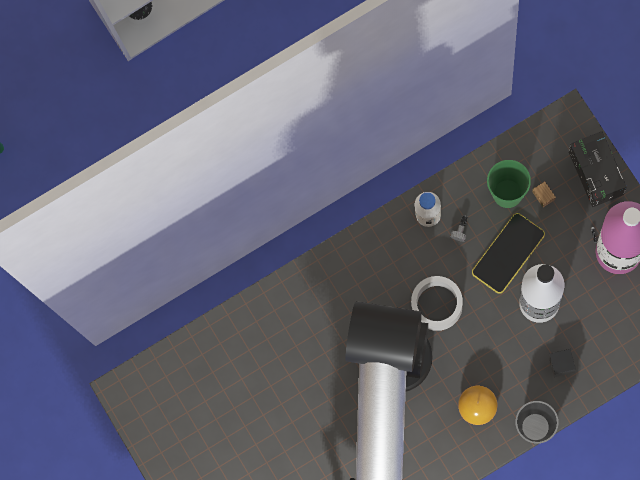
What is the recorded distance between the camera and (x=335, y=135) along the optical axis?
13.371 feet

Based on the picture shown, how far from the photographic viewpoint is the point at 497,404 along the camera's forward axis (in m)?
3.737

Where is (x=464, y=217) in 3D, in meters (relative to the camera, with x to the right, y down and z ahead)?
(0.275, -0.043, 3.795)

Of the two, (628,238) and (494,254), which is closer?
(628,238)

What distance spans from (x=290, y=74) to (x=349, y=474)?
0.762 metres

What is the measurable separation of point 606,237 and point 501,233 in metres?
0.288

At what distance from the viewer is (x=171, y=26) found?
15.343ft

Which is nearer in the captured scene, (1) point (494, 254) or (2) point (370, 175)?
(1) point (494, 254)

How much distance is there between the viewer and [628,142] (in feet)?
14.935

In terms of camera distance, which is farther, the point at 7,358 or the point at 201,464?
the point at 7,358

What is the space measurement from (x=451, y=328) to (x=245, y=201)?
0.603 meters

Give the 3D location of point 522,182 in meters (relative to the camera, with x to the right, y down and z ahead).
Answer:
(0.384, -0.109, 3.780)

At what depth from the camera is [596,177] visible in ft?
12.276

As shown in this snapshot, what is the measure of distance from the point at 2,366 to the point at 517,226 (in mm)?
1370

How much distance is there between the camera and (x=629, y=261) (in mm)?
3655

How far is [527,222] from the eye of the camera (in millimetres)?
3796

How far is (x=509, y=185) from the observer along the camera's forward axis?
381.7 cm

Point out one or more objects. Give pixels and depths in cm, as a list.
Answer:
- bottle [620,239]: 353.0 cm
